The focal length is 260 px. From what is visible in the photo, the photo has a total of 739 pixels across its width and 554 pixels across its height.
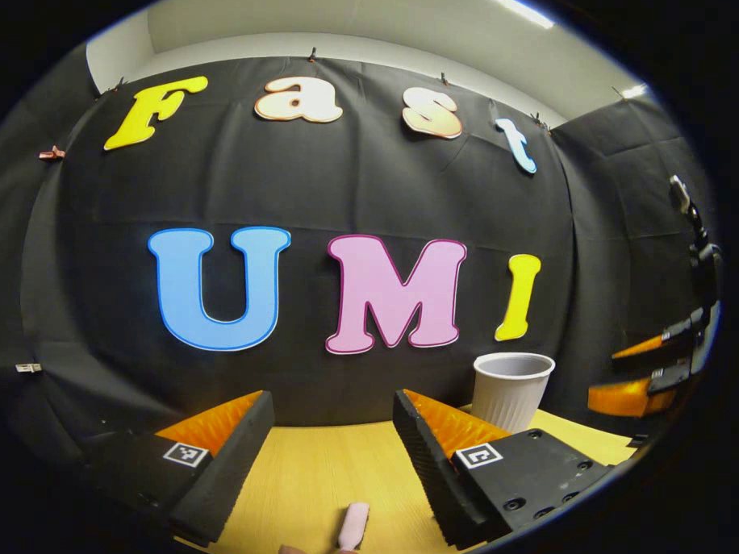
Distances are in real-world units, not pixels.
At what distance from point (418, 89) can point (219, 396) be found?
112.5cm

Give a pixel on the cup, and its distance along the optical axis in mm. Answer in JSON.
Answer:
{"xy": [512, 385], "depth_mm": 473}

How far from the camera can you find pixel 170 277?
41.8 centimetres

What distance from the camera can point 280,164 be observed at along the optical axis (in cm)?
48.3

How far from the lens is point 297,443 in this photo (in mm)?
527

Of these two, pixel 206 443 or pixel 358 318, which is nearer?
pixel 206 443

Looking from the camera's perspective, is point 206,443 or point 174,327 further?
point 174,327

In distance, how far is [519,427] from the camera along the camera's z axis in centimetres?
48.0

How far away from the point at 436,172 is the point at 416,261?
10.46 inches

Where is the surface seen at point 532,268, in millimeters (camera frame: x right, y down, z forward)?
(521, -29, 704)

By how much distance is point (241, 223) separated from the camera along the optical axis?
46.5 cm

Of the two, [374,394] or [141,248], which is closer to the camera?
[141,248]

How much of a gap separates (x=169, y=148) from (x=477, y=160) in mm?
812

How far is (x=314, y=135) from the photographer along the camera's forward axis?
0.500 metres

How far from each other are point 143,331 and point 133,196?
1.195 ft

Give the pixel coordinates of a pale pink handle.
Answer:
(353, 524)

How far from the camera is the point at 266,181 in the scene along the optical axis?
47.6cm

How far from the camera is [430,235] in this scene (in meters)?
0.585

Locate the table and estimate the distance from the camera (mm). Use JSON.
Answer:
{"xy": [315, 466], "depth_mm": 440}

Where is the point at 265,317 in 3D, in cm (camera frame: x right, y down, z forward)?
(-20.7, 9.3, 48.2)
